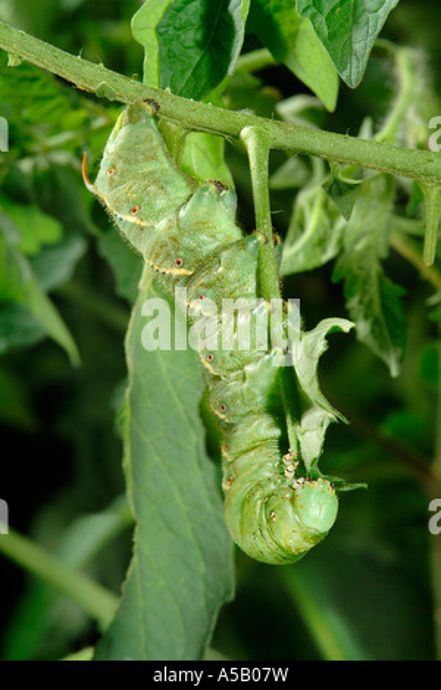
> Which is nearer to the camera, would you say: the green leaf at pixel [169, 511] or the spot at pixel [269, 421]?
The nearer one is the spot at pixel [269, 421].
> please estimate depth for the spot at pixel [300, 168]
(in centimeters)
Around 21.7 centimeters.
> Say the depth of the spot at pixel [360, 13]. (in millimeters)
Roughly 146 millimeters from the viewpoint.
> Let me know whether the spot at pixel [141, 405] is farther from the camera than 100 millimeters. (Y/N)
Y.
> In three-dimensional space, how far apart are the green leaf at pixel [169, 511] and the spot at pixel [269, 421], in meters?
Straight line: 0.034 meters.
